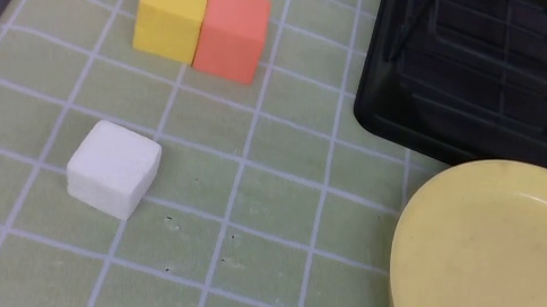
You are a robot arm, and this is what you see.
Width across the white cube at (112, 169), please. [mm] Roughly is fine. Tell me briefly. Somewhere near 38mm.
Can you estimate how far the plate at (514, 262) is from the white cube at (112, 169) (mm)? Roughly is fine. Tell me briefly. Close to 235mm.
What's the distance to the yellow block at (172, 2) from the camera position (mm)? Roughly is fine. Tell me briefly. 389mm or so.
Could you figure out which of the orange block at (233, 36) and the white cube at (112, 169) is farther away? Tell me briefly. The orange block is further away.
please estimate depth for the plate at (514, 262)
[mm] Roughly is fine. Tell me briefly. I'd say 404mm.
